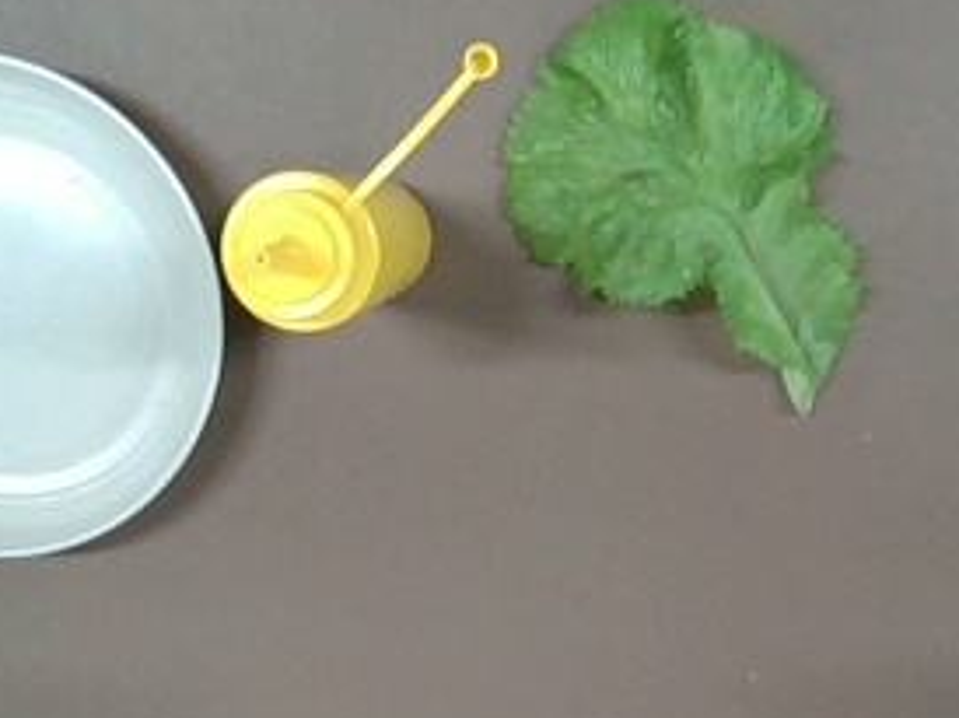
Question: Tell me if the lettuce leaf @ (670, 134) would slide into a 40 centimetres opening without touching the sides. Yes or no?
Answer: Yes

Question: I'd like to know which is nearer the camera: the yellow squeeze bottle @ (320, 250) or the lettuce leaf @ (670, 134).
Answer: yellow squeeze bottle

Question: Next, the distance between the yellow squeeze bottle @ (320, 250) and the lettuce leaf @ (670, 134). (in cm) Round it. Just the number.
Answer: 18

